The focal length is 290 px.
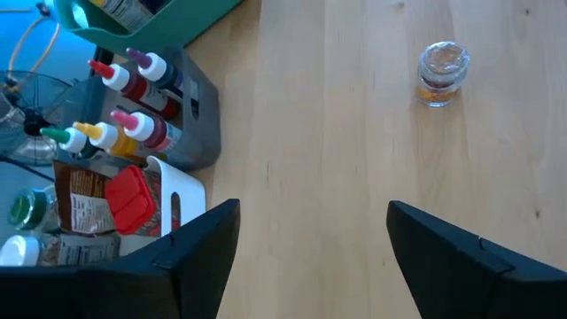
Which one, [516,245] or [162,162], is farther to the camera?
[162,162]

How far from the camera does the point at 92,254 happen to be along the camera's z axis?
349mm

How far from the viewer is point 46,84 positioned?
1859 mm

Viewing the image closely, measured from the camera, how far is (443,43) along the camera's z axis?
0.249 metres

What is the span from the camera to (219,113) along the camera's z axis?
38.8 centimetres

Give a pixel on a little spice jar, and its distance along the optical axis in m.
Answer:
(440,73), 0.245 m

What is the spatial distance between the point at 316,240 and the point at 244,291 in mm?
98

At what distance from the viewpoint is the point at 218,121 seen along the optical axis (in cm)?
38.0

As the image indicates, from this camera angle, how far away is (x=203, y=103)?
0.350 metres

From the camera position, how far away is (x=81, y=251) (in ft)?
1.103

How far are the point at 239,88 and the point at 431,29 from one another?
23.9 centimetres

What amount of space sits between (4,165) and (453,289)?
8.597 ft

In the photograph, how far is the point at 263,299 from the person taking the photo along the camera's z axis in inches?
11.93

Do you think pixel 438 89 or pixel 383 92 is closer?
pixel 438 89

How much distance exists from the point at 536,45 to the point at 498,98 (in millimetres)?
63

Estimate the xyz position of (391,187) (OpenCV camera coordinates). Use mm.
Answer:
(105, 25, 287)

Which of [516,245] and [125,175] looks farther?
[125,175]

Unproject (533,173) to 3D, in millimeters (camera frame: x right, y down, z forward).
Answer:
(217, 9, 248)
